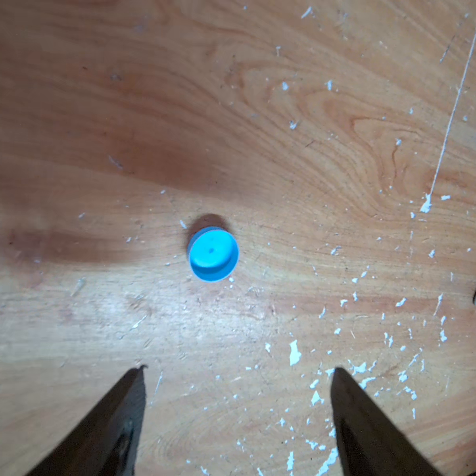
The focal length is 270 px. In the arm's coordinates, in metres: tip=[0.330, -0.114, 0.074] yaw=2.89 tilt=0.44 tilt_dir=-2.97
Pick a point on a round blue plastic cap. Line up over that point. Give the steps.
Round blue plastic cap: pixel (213, 254)
Going straight down, the gripper lands at: (193, 299)
Gap right in the picture ≈ 0.011 m
Gap up in the picture ≈ 0.025 m
Picture right, in the arm's axes = (cos(yaw), sin(yaw)) = (cos(2.89), sin(2.89)) = (-0.969, 0.249)
Picture up, in the arm's axes = (-sin(yaw), cos(yaw)) = (-0.249, -0.969)
Move = gap right * picture right + gap up * picture up = 0.011 * (-0.969, 0.249) + 0.025 * (-0.249, -0.969) = (-0.017, -0.021) m
Target = tip + move = (0.330, -0.114) + (-0.017, -0.021) = (0.313, -0.135) m
Length of the move = sqrt((-0.017)^2 + (-0.021)^2) = 0.027 m
Lined up already (within 0.02 m)? 0.027 >= 0.02, so no
